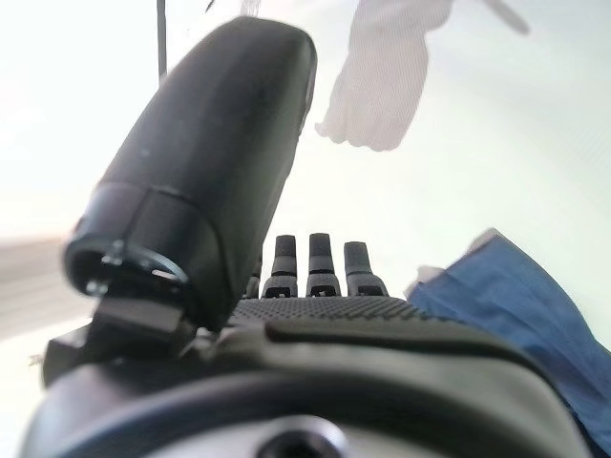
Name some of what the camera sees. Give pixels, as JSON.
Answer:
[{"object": "blue cloth", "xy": [520, 297]}]

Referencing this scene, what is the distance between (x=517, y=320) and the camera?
0.253 metres

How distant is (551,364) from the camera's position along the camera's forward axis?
0.760 ft

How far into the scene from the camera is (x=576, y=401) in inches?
8.53

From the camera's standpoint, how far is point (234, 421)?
4.8 centimetres

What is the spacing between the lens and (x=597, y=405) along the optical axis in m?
0.208
